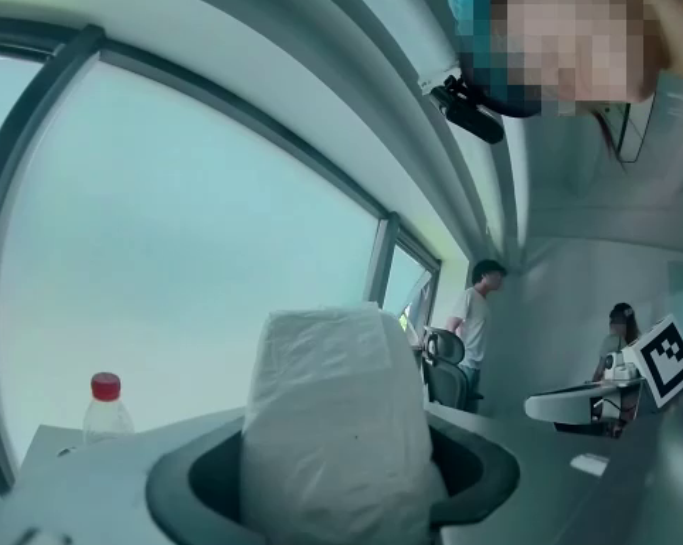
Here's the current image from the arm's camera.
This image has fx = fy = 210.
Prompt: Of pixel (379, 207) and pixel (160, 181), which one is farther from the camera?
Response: pixel (379, 207)

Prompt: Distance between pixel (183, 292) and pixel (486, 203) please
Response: approx. 1.70 metres

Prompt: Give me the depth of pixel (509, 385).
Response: approx. 1.87 metres

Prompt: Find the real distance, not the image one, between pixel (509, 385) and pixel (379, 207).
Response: approx. 2.46 metres

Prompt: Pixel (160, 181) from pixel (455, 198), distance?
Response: approx. 1.62 metres

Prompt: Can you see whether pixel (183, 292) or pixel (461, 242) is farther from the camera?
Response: pixel (461, 242)

